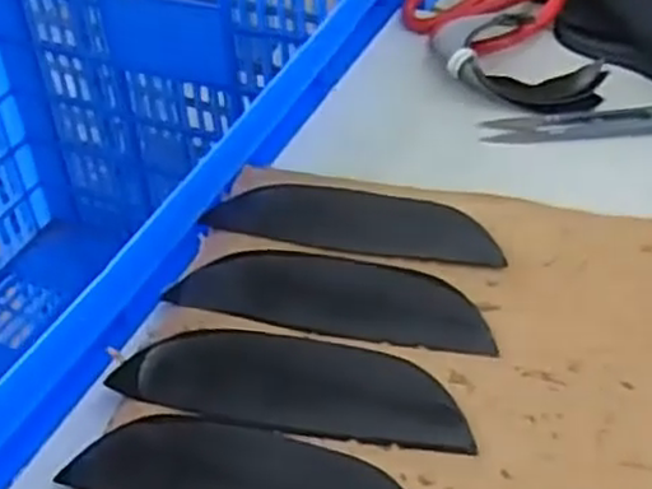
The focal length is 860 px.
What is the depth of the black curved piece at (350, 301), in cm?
38.9
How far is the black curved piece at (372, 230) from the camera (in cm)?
42.9
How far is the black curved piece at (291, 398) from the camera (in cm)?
35.9
